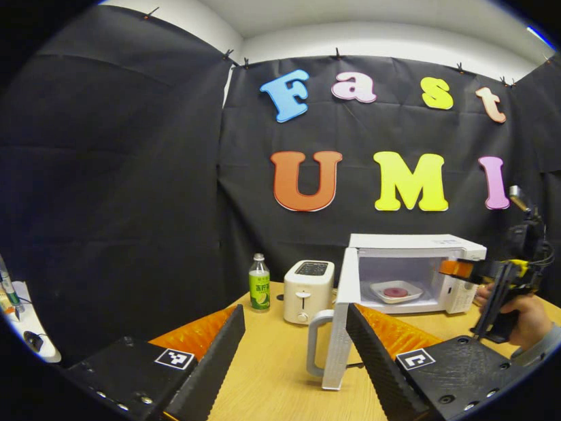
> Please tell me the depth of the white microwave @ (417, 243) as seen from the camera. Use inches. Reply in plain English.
20.4 inches or so.
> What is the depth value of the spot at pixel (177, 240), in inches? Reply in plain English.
The spot at pixel (177, 240) sits about 31.2 inches away.
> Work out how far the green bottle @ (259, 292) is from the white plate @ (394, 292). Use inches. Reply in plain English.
That's roughly 16.0 inches.
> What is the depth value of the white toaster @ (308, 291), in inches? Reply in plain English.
About 19.7 inches from the camera.
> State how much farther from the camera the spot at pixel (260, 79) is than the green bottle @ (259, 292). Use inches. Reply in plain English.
Estimated 16.0 inches.
